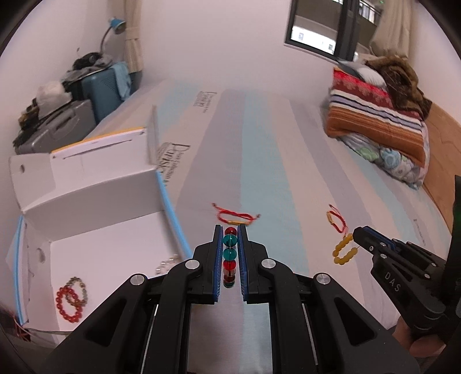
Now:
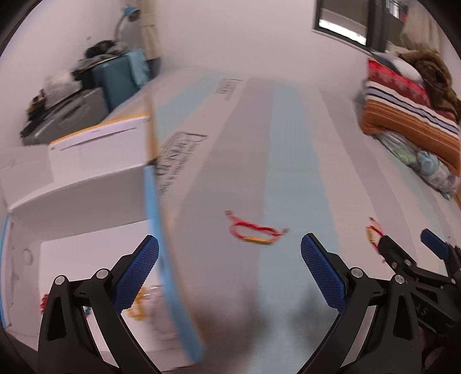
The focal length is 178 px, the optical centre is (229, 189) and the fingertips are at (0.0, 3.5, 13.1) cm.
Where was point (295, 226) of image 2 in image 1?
[266, 212]
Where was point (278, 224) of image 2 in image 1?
[253, 211]
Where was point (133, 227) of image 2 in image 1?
[136, 222]
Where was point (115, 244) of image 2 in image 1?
[122, 239]
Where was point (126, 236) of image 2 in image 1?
[131, 231]
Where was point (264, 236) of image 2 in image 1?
[242, 220]
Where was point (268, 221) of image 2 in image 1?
[244, 209]
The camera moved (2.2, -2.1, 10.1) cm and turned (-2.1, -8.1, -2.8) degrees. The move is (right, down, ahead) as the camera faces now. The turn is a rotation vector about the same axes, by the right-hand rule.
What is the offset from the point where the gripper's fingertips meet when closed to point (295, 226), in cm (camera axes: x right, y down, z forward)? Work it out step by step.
Match in image 1: (266, 212)
Lens distortion: too large to triangulate
Depth ≈ 30.8 cm
Right of the camera ≈ 12.3 cm
Down from the camera ≈ 6.9 cm
Offset = (right, down, depth) - fingertips = (12.3, 6.9, 30.8) - (0.0, 3.5, 13.1) = (12.3, 3.4, 17.7) cm
Would closing now pinch that exact spot? no
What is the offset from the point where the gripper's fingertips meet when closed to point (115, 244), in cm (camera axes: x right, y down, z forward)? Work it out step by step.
Match in image 1: (122, 239)
Lens distortion: too large to triangulate
Depth ≈ 25.1 cm
Right of the camera ≈ -19.8 cm
Down from the camera ≈ 9.7 cm
Offset = (right, down, depth) - fingertips = (-19.8, 9.7, 25.1) - (0.0, 3.5, 13.1) = (-19.8, 6.2, 12.0) cm
Would closing now pinch that exact spot? no
